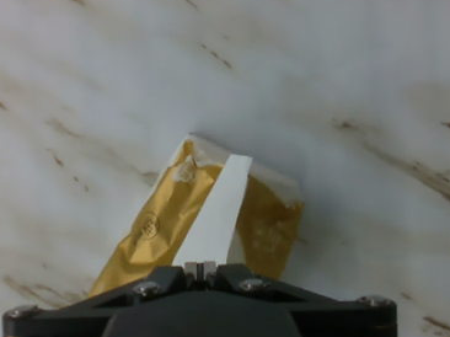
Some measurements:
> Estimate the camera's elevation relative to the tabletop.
0.390 m
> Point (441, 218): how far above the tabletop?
0.000 m
